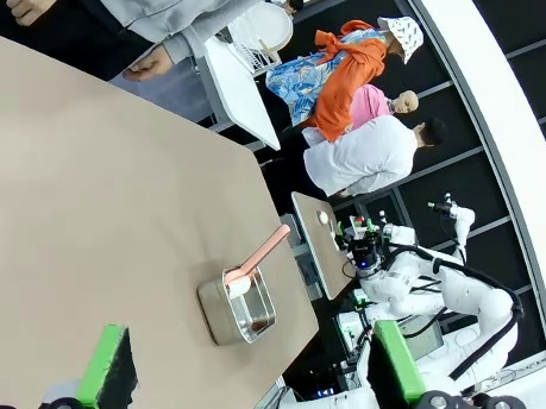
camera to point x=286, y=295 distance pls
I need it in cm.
107.8cm
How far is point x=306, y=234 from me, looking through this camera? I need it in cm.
207.1cm
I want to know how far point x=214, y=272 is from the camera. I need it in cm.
76.2cm
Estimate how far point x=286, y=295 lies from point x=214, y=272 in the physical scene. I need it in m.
0.362m
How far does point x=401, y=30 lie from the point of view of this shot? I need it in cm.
205.7cm
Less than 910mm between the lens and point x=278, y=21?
No
